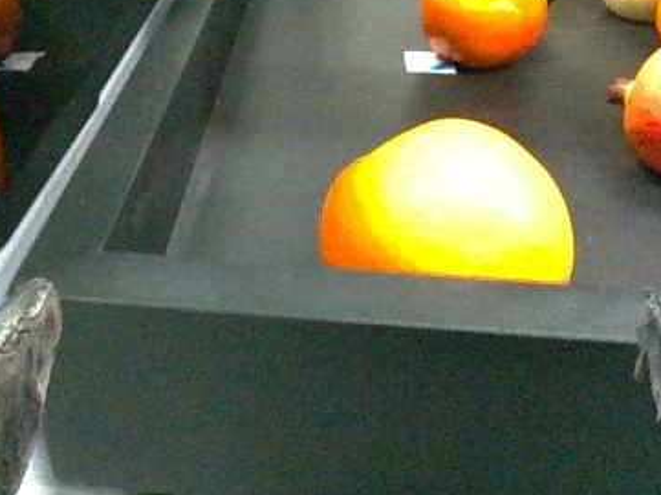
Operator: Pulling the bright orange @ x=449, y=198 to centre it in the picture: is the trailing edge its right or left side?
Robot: right
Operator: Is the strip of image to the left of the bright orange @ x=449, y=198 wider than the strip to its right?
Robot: yes
